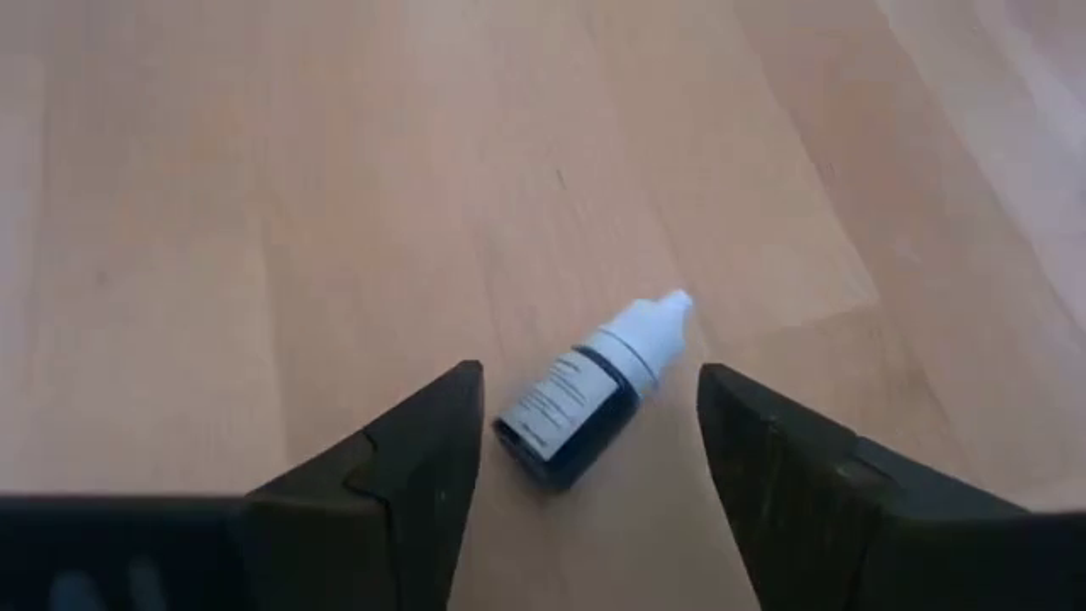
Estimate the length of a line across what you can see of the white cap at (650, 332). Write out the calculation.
Real span ≈ 1.4 cm
Endpoints: (625, 310), (676, 355)
Span in the image = √((676 − 625)² + (355 − 310)²) = 68 px
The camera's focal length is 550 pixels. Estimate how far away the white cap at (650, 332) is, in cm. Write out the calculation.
Distance from the camera = focal length × real span / span in the image = 550 × 1.4 / 68 = 11.3 cm
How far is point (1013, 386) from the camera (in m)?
0.128
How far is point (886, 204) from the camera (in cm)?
14.5
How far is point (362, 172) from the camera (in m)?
0.136
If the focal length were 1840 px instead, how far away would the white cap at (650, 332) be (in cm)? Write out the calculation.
Distance from the camera = focal length × real span / span in the image = 1840 × 1.4 / 68 = 37.9 cm
